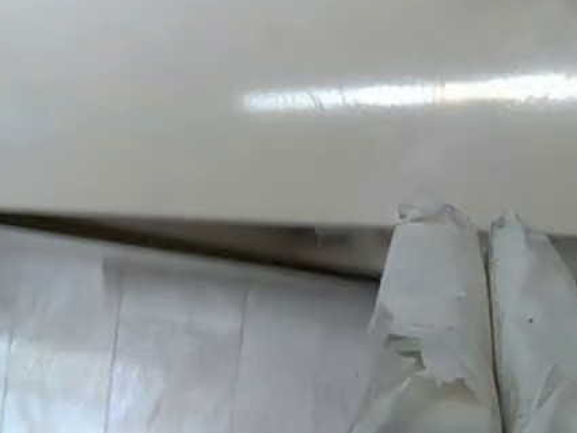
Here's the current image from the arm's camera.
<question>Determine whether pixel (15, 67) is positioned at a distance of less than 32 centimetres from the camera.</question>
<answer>No.</answer>
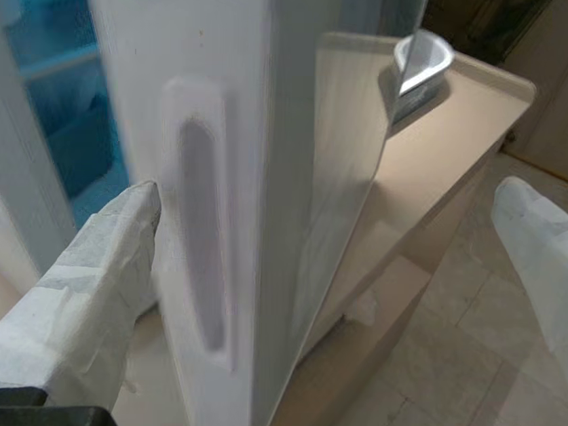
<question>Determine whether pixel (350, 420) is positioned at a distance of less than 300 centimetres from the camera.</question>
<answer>Yes.</answer>
